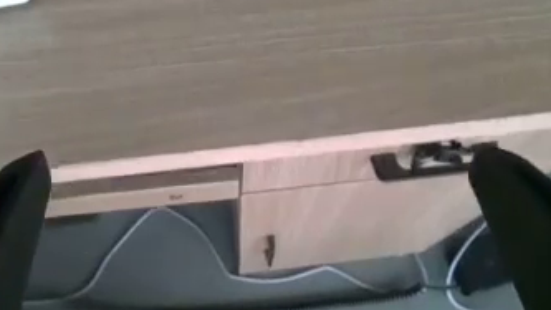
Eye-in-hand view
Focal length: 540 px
Find the depth of point column 305, row 290. In centimetres, please.
Answer: 105.1 centimetres, roughly.
Find the depth of point column 310, row 145. In centimetres, please.
Answer: Maybe 37.1 centimetres.
Which would the camera see as farther away: point column 199, row 216 or point column 440, row 70?
Answer: Point column 199, row 216 sits farther back.
So how far away from us is point column 62, row 239 in this picture? In centimetres, please.
Answer: It's 102.0 centimetres away.
what depth is point column 78, row 305 at
In centimetres, please.
Answer: 98.4 centimetres from the camera.
Guess how far point column 257, row 53 is from the lens. In centimetres, please.
Answer: Roughly 38.6 centimetres from the viewpoint.
how far apart point column 78, row 305 and point column 62, row 239
In centimetres, please.
Answer: Estimated: 13.7 centimetres.
